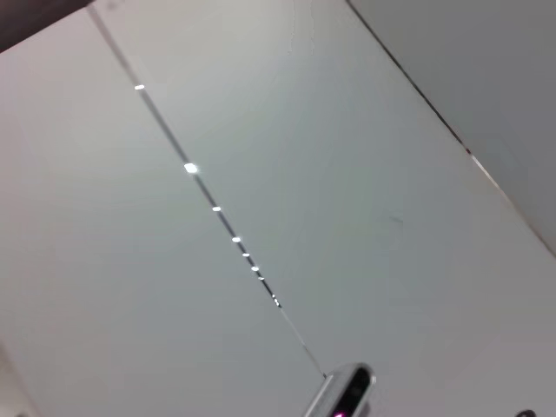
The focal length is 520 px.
If I'm looking through this camera, how far away is the spot at [122, 329]? 82.0 cm.
What depth would a depth sensor at the camera report for the spot at [452, 116]? 88.1 cm.
If I drew a straight line from the spot at [481, 68] to the spot at [53, 210], how long would it be? 70.3 cm.
Camera-to-spot at [53, 210] range? 85.5 cm.
how far away is the spot at [461, 54] from the spot at [111, 199] 59.9 cm.
